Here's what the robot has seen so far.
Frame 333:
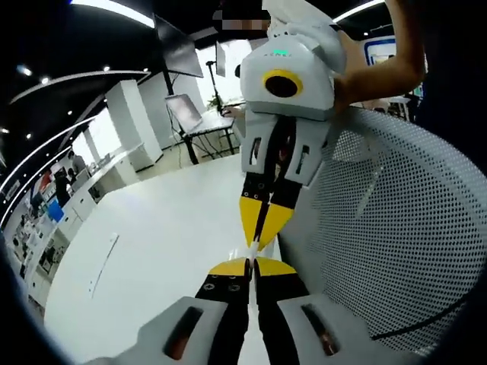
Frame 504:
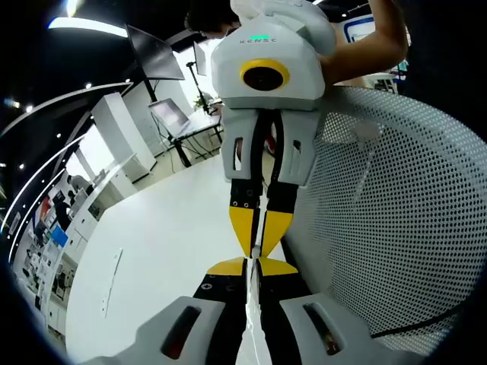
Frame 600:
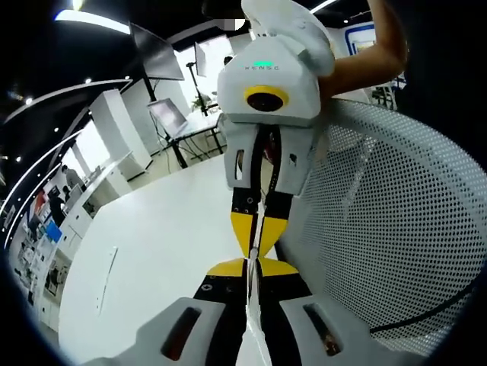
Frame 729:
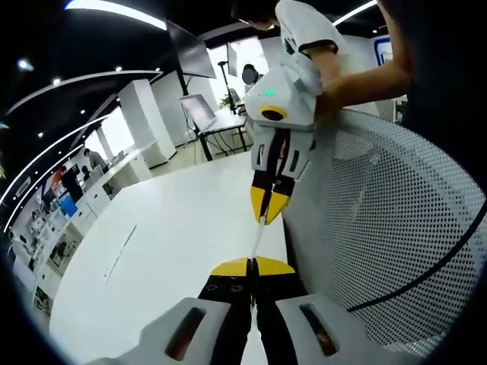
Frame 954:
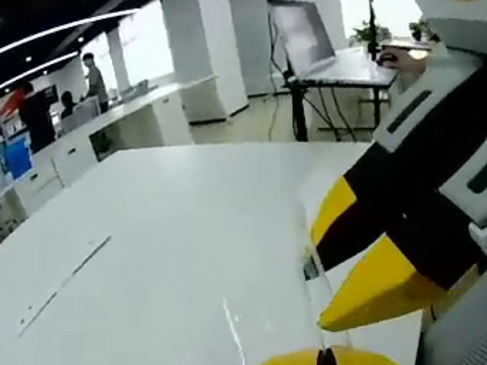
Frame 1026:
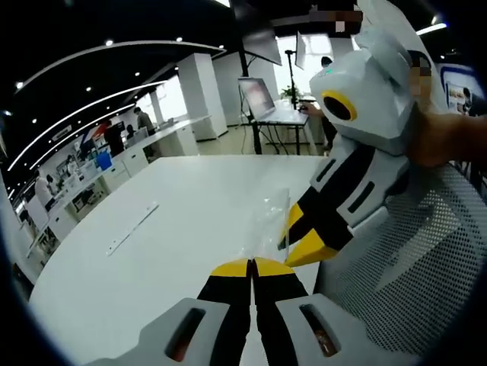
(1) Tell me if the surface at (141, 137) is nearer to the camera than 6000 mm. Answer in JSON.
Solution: {"result": true}
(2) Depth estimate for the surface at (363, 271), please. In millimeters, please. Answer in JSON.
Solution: {"result_mm": 151}
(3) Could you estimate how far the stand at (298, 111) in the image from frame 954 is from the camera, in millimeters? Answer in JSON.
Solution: {"result_mm": 938}
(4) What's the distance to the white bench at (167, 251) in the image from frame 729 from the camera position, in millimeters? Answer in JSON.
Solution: {"result_mm": 402}
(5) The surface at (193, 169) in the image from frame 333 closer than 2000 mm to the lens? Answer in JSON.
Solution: {"result": true}
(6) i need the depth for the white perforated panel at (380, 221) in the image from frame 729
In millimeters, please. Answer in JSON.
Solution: {"result_mm": 135}
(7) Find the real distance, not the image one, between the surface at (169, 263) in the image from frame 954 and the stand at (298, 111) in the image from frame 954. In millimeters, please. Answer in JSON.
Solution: {"result_mm": 658}
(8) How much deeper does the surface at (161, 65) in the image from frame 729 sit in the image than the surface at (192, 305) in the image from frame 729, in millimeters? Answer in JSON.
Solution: {"result_mm": 3248}
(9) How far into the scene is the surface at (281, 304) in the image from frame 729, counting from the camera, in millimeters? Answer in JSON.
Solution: {"result_mm": 51}
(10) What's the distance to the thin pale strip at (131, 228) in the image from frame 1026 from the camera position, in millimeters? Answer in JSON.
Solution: {"result_mm": 475}
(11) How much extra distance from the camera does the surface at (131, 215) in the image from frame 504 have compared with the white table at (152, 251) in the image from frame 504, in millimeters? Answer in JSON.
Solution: {"result_mm": 241}
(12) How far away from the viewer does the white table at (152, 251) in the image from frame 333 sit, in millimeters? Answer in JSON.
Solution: {"result_mm": 369}
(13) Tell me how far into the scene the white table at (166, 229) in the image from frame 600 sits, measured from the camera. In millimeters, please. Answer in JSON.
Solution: {"result_mm": 458}
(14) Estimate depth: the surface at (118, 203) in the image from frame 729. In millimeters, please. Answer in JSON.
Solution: {"result_mm": 838}
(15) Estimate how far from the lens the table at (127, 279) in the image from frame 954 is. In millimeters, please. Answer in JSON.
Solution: {"result_mm": 461}
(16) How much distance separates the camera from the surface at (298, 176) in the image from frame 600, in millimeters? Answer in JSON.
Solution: {"result_mm": 147}
